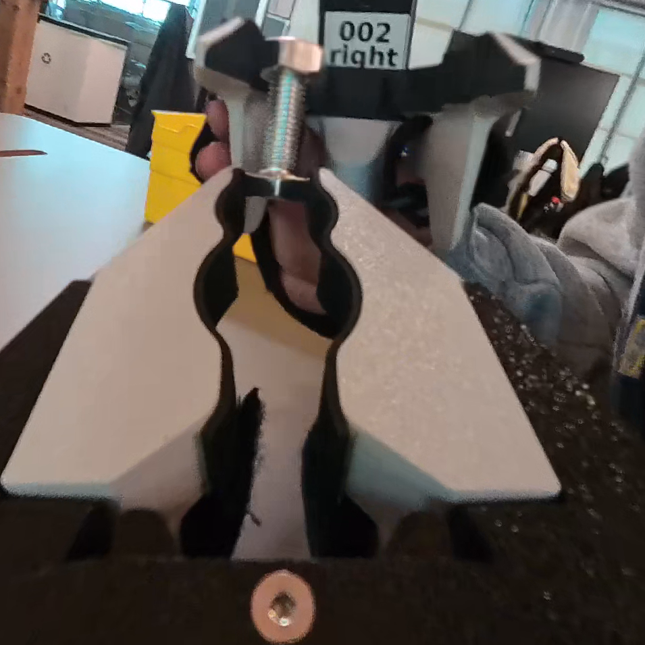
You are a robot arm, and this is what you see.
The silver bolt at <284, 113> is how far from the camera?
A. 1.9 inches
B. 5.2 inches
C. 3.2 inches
B. 5.2 inches
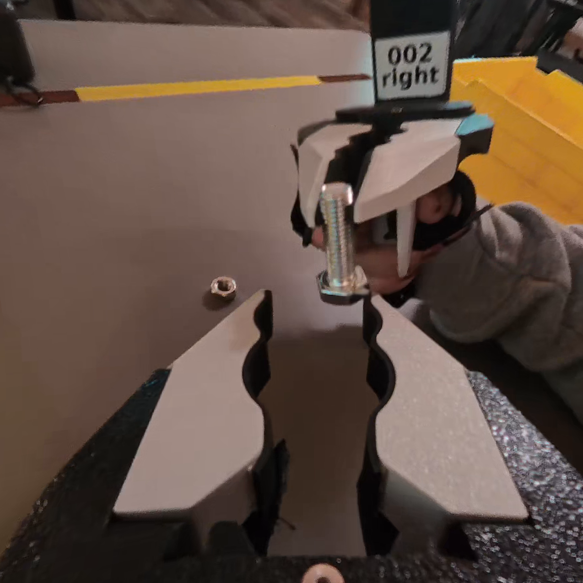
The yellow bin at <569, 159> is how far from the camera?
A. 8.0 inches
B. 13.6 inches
B. 13.6 inches
